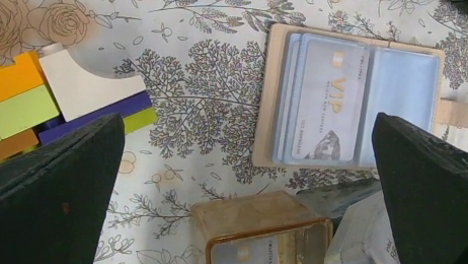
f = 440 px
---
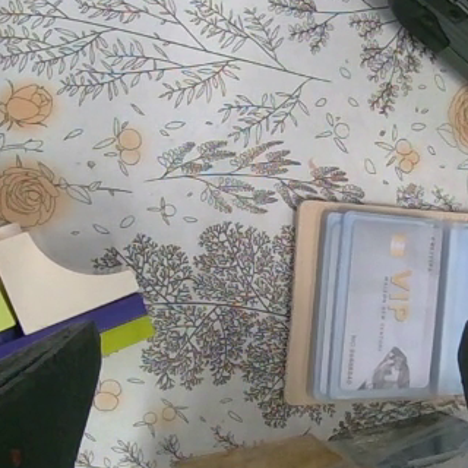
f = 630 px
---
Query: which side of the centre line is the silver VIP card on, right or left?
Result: right
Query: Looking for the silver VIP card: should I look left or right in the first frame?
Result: right
